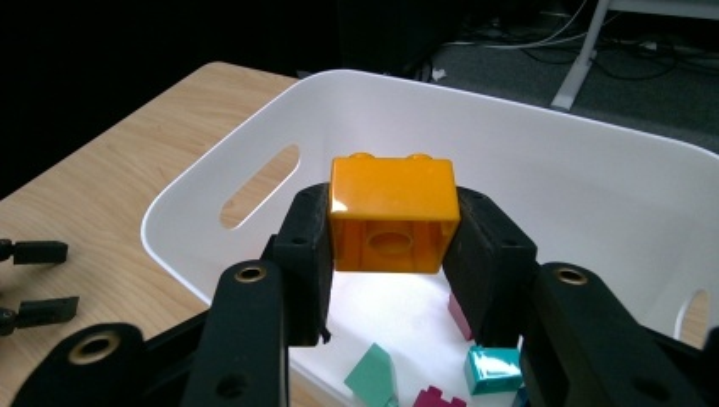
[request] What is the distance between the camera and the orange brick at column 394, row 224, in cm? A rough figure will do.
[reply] Roughly 9 centimetres.
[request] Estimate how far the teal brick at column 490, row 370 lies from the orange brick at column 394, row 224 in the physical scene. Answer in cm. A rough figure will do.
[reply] Roughly 19 centimetres.
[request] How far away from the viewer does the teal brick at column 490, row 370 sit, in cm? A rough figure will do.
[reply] Roughly 23 centimetres.
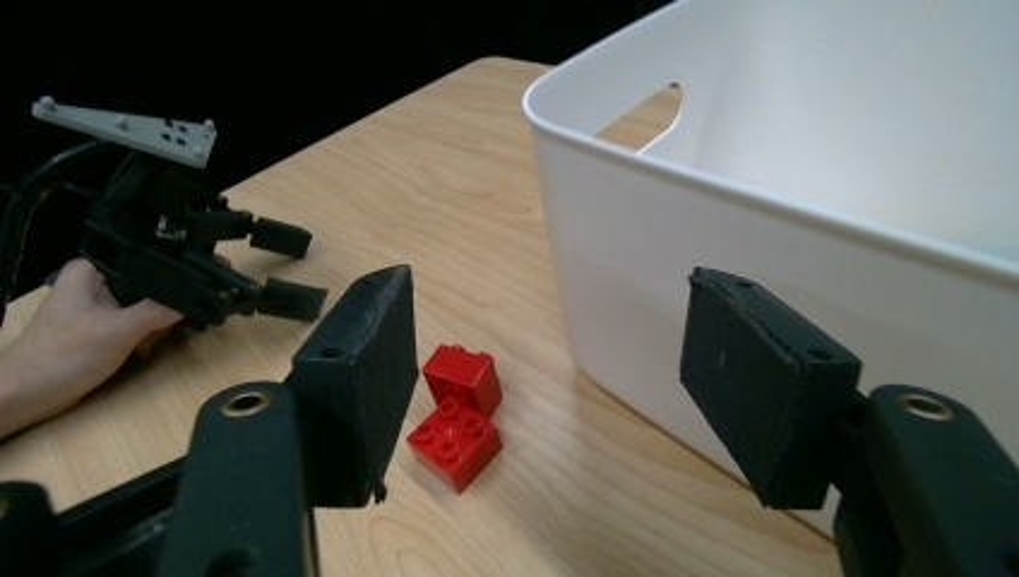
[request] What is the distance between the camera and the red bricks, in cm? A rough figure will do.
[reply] Roughly 25 centimetres.
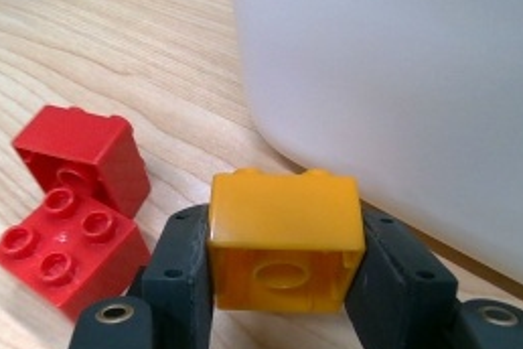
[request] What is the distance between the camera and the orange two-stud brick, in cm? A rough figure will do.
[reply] Roughly 8 centimetres.
